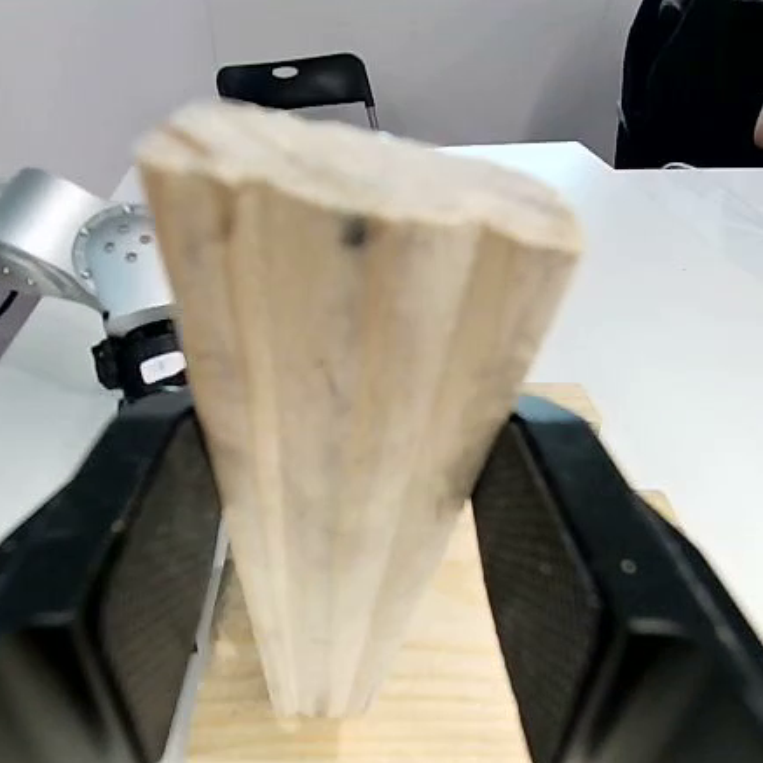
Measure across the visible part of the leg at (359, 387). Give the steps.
Actual size ≈ 4.6 cm
Edges: (204, 426), (539, 344)
Size in pixels = √((539 − 204)² + (426 − 344)²) = 345 px
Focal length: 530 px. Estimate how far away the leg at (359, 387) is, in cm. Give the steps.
Depth = focal length × actual size ÷ size in pixels = 530 × 4.6 ÷ 345 = 7.1 cm
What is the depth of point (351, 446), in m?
0.071
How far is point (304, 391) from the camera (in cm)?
6.7
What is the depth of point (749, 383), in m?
0.395
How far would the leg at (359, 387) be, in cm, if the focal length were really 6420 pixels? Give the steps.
Depth = focal length × actual size ÷ size in pixels = 6420 × 4.6 ÷ 345 = 85.6 cm
